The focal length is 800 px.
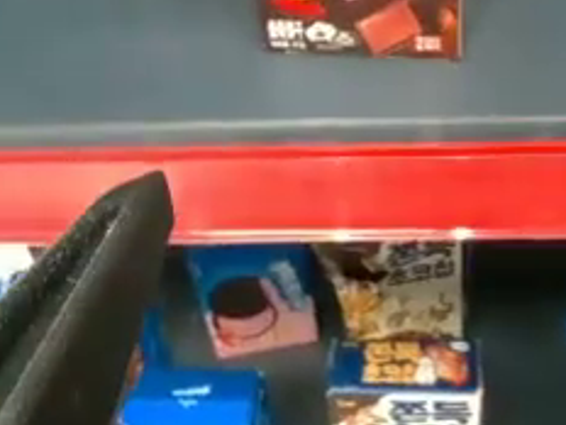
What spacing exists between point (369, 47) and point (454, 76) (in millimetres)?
41

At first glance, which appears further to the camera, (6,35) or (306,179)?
(6,35)

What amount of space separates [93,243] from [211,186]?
0.229m

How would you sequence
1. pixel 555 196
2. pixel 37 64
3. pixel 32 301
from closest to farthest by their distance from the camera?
pixel 32 301
pixel 555 196
pixel 37 64

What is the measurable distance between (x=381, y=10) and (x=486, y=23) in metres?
0.064

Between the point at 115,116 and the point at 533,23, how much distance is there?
0.196 metres

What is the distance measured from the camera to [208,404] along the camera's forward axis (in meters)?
0.608

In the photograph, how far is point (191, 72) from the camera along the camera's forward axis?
373 mm

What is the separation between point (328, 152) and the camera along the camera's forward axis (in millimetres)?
327

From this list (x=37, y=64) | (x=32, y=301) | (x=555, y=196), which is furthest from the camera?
(x=37, y=64)

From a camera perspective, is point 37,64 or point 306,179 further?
point 37,64

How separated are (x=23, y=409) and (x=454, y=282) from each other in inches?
23.49

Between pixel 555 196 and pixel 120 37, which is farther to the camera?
pixel 120 37

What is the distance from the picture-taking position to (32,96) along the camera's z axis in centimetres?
37.4

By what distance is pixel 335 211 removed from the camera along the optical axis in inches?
13.21

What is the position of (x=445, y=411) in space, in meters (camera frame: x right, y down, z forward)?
(0.118, 0.144, 0.565)

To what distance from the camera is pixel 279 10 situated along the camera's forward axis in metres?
0.360

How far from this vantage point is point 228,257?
71.6cm

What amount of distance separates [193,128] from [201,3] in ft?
0.334

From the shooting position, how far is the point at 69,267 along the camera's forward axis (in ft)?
0.348

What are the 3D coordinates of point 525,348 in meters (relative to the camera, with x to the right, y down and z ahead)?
(0.230, 0.128, 0.728)

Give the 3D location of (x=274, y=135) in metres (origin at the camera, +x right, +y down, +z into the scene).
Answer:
(-0.002, -0.031, 0.336)

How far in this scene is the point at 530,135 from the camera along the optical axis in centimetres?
32.1
